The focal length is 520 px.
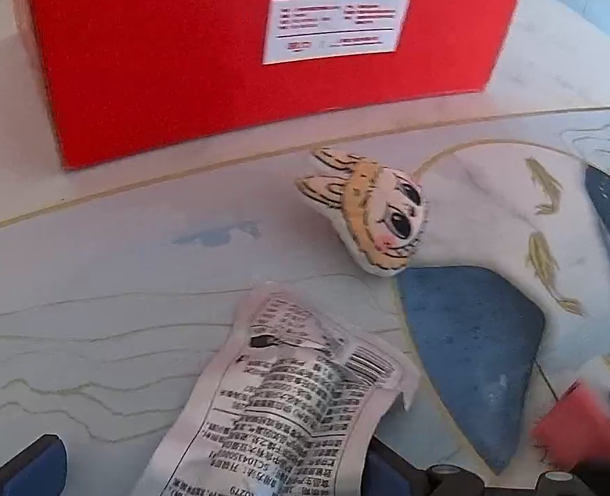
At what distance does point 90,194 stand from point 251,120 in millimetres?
90

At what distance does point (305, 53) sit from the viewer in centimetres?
24.2

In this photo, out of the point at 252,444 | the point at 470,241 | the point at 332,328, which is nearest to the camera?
the point at 252,444

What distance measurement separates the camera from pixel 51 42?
172 millimetres

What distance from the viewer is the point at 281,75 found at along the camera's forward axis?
0.25m

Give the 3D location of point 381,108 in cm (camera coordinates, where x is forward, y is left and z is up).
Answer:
(29.7, -4.6, 8.2)

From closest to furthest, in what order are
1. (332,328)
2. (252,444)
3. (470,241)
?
1. (252,444)
2. (332,328)
3. (470,241)

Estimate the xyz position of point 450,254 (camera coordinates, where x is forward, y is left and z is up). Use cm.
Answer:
(22.5, -6.5, -0.2)

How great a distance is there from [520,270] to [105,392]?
7.26 inches

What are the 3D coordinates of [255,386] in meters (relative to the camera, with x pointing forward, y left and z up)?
(0.166, 0.016, -0.045)

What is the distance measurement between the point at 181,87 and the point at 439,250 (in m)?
0.13

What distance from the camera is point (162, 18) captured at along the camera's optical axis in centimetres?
19.0

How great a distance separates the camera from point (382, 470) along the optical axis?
0.395 feet

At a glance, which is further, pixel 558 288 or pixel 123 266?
pixel 558 288

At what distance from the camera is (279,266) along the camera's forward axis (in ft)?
0.67

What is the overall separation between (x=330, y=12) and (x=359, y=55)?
0.116ft

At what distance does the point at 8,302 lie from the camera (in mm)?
174

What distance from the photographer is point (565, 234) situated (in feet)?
0.82

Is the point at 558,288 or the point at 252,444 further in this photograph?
the point at 558,288

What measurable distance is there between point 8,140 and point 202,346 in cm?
16.4

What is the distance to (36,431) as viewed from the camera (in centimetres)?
14.3

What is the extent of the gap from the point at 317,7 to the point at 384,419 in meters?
0.18
